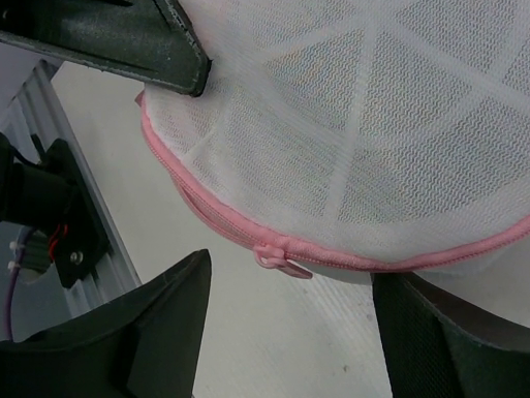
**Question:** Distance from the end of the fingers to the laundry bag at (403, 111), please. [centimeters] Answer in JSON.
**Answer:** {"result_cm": 6.7}

